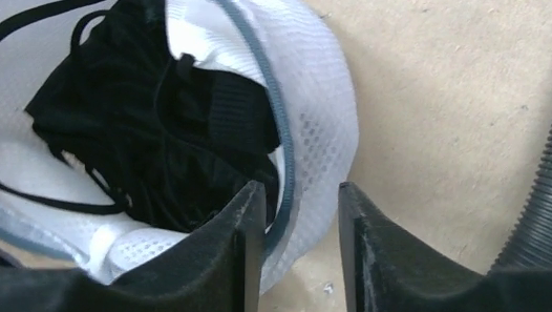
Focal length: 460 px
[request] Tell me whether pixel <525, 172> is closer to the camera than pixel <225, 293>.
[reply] no
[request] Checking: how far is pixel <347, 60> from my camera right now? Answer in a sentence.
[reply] Along the camera's viewing axis, pixel <347, 60> is 25.2 cm out.
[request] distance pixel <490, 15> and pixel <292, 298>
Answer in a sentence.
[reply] distance from pixel <490, 15> to pixel <292, 298> is roughly 18.6 cm
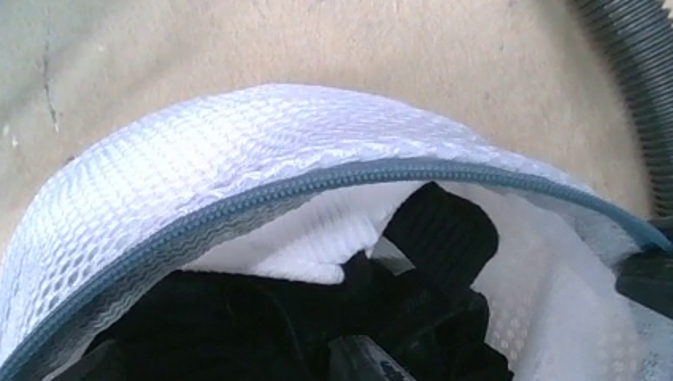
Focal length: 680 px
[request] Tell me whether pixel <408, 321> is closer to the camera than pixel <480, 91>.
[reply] yes
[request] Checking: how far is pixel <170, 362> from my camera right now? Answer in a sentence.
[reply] Along the camera's viewing axis, pixel <170, 362> is 14.7 cm out.
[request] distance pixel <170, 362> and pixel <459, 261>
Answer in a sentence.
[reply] distance from pixel <170, 362> to pixel <459, 261> is roughly 6.7 cm
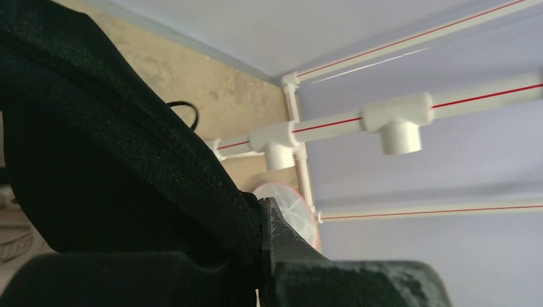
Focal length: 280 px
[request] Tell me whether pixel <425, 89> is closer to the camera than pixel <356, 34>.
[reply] no
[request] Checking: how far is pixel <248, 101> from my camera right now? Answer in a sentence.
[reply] Along the camera's viewing axis, pixel <248, 101> is 59.0 cm out.
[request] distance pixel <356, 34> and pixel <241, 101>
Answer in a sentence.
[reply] distance from pixel <356, 34> to pixel <241, 101> is roughly 28.7 cm
